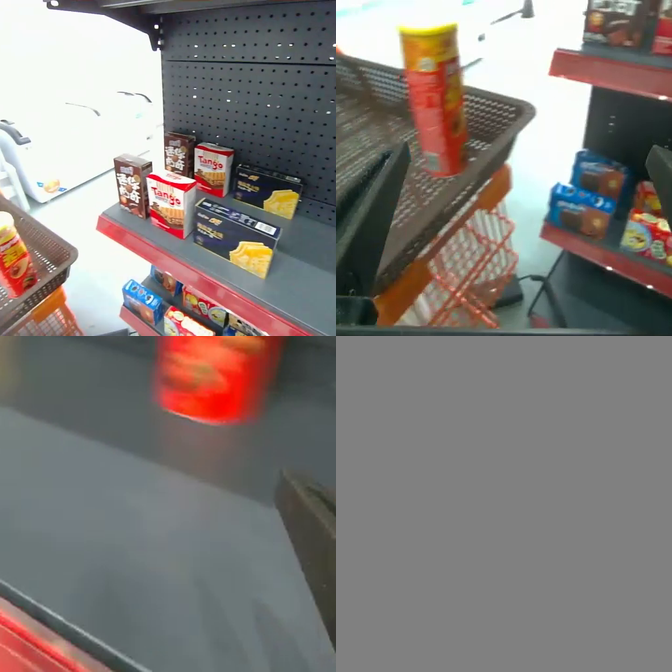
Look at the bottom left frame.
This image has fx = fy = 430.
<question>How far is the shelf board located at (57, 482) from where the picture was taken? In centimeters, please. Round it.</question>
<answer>In camera coordinates, the shelf board located at (57, 482) has a depth of 28 cm.</answer>
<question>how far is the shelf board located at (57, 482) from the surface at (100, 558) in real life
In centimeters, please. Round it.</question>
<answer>As the crow flies, the surface at (100, 558) to the shelf board located at (57, 482) is 7 cm.</answer>
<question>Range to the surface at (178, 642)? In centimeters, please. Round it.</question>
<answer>The camera sees the surface at (178, 642) at a depth of 21 cm.</answer>
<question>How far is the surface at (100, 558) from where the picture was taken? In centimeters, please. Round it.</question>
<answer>Seen from the camera, the surface at (100, 558) lies at a depth of 23 cm.</answer>
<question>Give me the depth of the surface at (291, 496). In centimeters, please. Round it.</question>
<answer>Measured from the camera, the surface at (291, 496) is 12 cm away.</answer>
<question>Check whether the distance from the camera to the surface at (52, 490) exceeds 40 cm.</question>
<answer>No.</answer>
